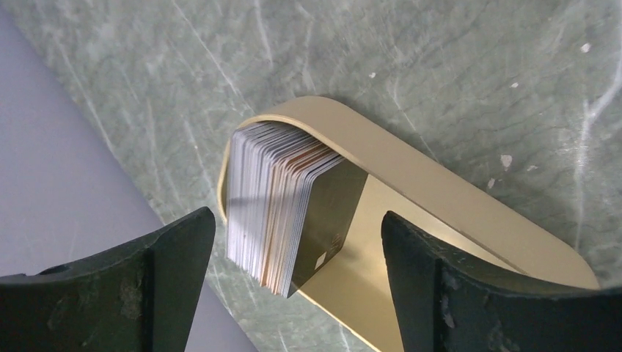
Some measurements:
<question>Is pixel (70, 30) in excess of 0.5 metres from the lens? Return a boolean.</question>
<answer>false</answer>
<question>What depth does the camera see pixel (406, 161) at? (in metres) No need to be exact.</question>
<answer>0.14</answer>
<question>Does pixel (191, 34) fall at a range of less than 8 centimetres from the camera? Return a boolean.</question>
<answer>false</answer>
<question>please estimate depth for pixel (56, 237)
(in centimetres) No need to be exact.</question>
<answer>28</answer>
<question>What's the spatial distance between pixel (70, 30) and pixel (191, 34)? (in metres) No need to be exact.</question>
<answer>0.14</answer>
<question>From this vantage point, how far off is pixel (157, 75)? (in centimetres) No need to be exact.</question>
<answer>23</answer>
